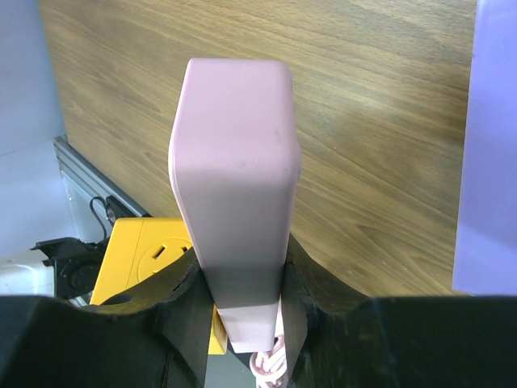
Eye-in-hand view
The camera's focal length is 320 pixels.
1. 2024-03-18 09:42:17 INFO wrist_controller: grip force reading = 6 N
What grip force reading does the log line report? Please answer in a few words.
6 N
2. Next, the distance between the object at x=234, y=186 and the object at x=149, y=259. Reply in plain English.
The object at x=149, y=259 lies at a distance from the object at x=234, y=186 of about 0.099 metres.
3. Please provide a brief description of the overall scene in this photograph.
A black gripper at the bottom of the view is positioned around a long, pale pink object above a wooden surface. A yellow object and some dark equipment are visible at the lower left, and a flat lavender item lies along the right side.
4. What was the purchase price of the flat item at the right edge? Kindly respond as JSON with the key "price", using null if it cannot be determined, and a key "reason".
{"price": null, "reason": "The purchase price cannot be determined from the photograph."}
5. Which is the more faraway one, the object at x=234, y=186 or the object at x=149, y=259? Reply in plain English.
Ranking the object at x=234, y=186 and the object at x=149, y=259 by depth, the farther comes out as the object at x=149, y=259.
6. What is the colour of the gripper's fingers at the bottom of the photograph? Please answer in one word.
Black
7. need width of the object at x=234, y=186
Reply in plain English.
The width across the object at x=234, y=186 works out to 0.029 metres.
